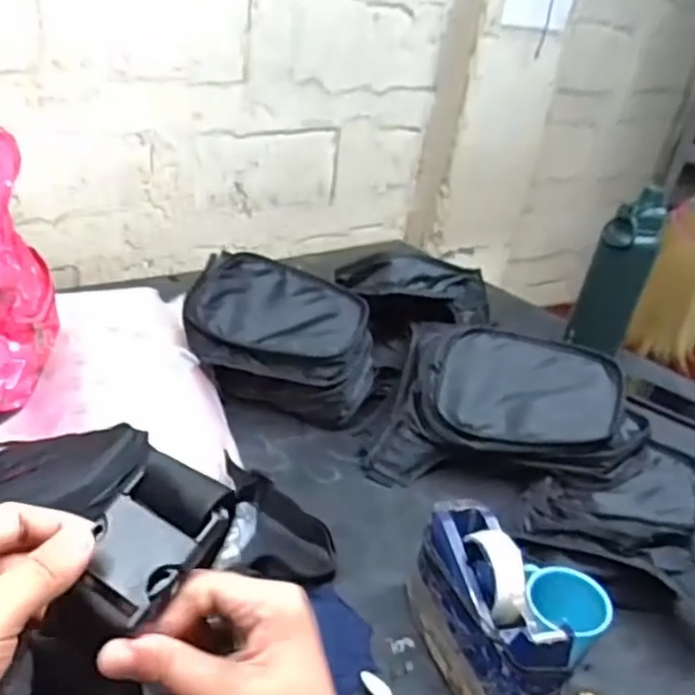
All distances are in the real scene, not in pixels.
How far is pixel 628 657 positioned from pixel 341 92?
3.955 feet

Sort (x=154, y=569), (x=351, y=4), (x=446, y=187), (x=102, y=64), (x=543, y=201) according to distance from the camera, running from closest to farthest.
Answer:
(x=154, y=569) < (x=102, y=64) < (x=351, y=4) < (x=446, y=187) < (x=543, y=201)

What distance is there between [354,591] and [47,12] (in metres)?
0.983

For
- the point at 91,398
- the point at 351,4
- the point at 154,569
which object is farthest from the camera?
the point at 351,4

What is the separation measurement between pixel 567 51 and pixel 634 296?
101.6 cm

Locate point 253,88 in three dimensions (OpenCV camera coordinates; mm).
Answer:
(-181, -464, 1404)

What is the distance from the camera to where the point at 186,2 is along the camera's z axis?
4.165 feet

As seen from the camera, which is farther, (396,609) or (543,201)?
(543,201)

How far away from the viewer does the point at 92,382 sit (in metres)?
0.901

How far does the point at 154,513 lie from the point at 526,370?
0.719m

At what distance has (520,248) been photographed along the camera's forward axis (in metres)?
2.209

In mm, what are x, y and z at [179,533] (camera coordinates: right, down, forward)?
(-72, 80, 287)

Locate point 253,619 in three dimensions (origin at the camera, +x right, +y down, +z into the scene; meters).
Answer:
(-0.039, 0.114, 0.279)

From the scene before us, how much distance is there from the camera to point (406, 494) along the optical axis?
34.34 inches

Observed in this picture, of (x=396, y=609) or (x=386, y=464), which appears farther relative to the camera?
(x=386, y=464)

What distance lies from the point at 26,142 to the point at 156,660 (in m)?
1.117

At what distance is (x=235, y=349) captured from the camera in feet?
3.100

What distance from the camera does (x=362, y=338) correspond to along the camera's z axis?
97.2 centimetres

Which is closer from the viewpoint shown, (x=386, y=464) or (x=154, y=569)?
(x=154, y=569)

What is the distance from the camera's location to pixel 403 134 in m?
1.683

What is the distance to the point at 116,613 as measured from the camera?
26.6 centimetres

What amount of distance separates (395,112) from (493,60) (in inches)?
8.60

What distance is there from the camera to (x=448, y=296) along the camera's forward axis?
1.065m
